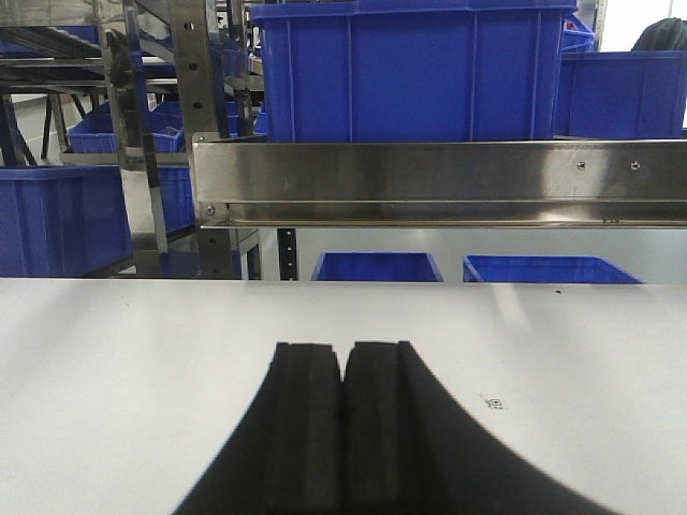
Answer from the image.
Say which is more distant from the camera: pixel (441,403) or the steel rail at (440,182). The steel rail at (440,182).
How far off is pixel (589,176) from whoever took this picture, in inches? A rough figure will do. Around 23 in.
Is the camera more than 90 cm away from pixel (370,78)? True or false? False.
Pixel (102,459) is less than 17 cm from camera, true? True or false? False.
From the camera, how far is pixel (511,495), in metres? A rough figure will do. Around 0.07 m.
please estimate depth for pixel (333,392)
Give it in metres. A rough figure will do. Around 0.10 m.
